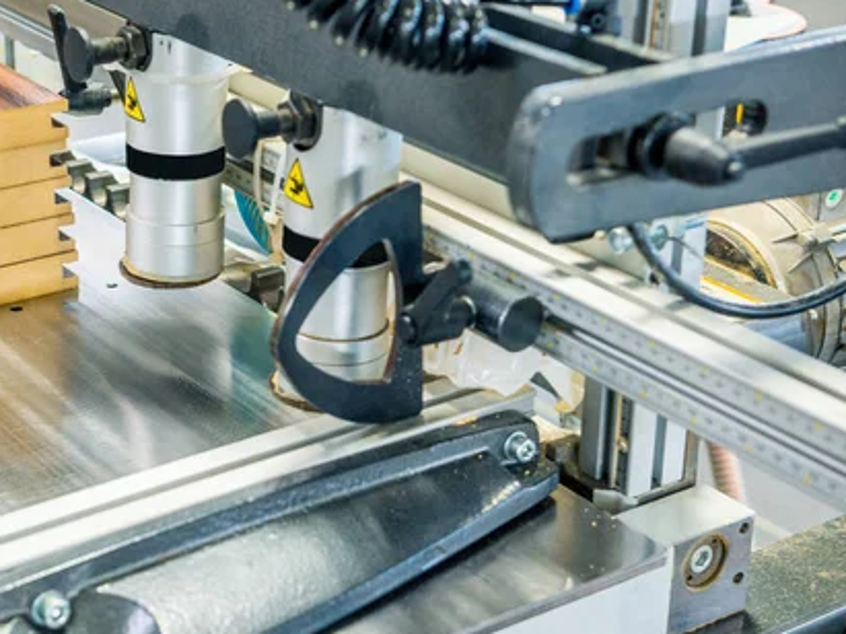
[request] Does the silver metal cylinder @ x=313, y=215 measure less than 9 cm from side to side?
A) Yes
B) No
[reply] A)
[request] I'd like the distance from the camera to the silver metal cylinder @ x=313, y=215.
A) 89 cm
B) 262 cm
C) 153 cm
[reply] C)
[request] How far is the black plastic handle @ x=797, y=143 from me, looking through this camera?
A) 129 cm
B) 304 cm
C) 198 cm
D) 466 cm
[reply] A)
